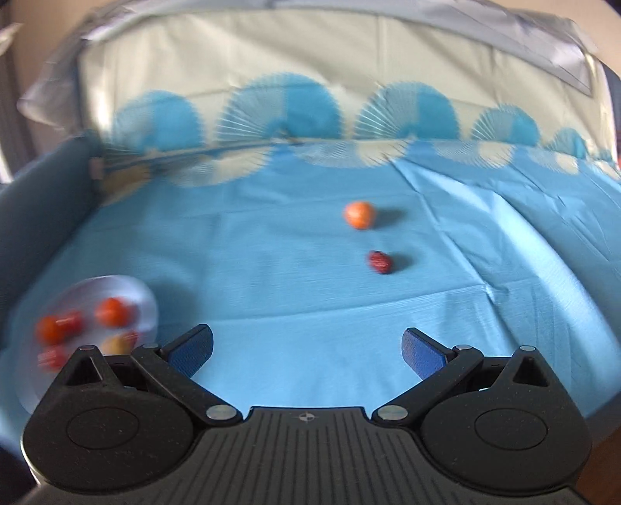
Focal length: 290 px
> Estimate the camera's range to the plate at x=144, y=307. Give it in meters. Answer in JSON.
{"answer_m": 0.265}
> Please report the distance between the lens and the spot at x=362, y=129. Give it in meters. Answer in JSON.
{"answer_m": 0.579}
> How much distance lies between the spot at x=190, y=322 and the plate at x=144, y=307, point to point? Give it in meters. Answer in JSON.
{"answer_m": 0.053}
> How far does the camera sit from the spot at x=488, y=65? Give it in meters. Answer in JSON.
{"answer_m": 0.493}
> How far back from the lens is the spot at x=415, y=186? Give it in meters. Answer in JSON.
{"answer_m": 0.453}
